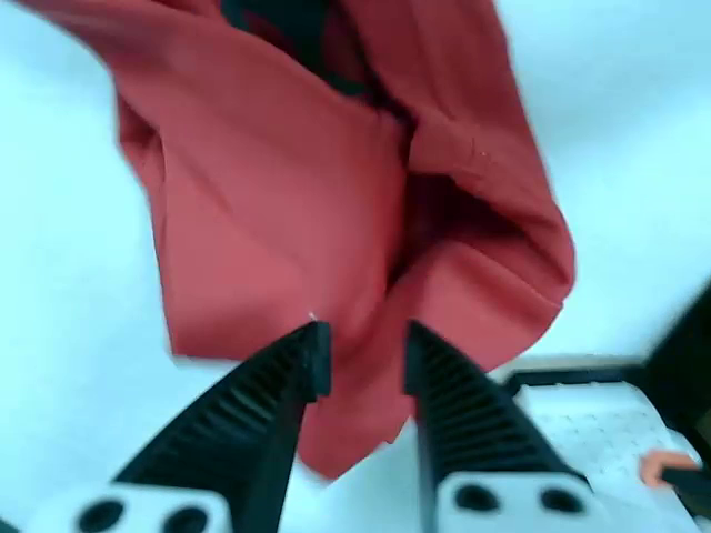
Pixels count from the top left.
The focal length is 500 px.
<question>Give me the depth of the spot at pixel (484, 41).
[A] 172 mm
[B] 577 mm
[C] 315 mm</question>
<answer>A</answer>
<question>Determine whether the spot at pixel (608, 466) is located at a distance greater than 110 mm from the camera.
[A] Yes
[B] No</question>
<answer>A</answer>
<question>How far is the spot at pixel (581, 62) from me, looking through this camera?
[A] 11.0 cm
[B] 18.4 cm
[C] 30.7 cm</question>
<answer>B</answer>
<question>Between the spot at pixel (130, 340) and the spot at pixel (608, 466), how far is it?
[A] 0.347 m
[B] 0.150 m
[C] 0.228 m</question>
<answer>C</answer>
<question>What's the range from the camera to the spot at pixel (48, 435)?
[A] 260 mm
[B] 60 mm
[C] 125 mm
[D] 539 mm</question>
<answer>A</answer>
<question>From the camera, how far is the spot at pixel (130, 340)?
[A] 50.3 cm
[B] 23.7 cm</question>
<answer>B</answer>
